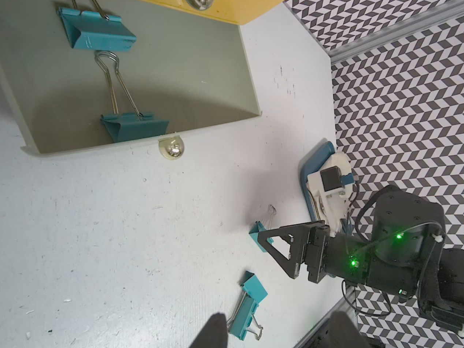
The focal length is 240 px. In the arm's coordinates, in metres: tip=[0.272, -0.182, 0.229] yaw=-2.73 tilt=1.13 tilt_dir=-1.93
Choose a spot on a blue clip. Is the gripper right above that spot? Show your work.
Blue clip: pixel (254, 293)
Spot straight below the gripper: (62, 276)
Gap right in the picture ≈ 0.253 m
Gap up in the picture ≈ -0.048 m
Picture right, in the arm's axes = (cos(yaw), sin(yaw)) = (cos(-2.73), sin(-2.73)) = (-0.916, -0.400)
Picture up, in the arm's axes = (-sin(yaw), cos(yaw)) = (0.400, -0.916)
Move = gap right × picture right + gap up × picture up = 0.253 × (-0.916, -0.400) + (-0.048) × (0.400, -0.916) = (-0.251, -0.057) m
New position = tip + move = (0.272, -0.182) + (-0.251, -0.057) = (0.021, -0.239) m
Distance to move = √((-0.251)² + (-0.057)²) = 0.257 m
Lined up (within 0.02 m)? 0.257 ≥ 0.02, so no
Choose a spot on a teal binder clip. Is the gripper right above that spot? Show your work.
Teal binder clip: pixel (95, 30)
Spot straight below the gripper: (62, 276)
Gap right in the picture ≈ -0.020 m (measured in the arm's xy plane; from this camera angle, the point appears right of the landing spot)
Gap up in the picture ≈ 0.196 m
Picture right, in the arm's axes = (cos(yaw), sin(yaw)) = (cos(-2.73), sin(-2.73)) = (-0.916, -0.400)
Picture up, in the arm's axes = (-sin(yaw), cos(yaw)) = (0.400, -0.916)
Move = gap right × picture right + gap up × picture up = -0.020 × (-0.916, -0.400) + 0.196 × (0.400, -0.916) = (0.097, -0.172) m
New position = tip + move = (0.272, -0.182) + (0.097, -0.172) = (0.369, -0.354) m
Distance to move = √(0.097² + (-0.172)²) = 0.197 m
Lined up (within 0.02 m)? 0.197 ≥ 0.02, so no
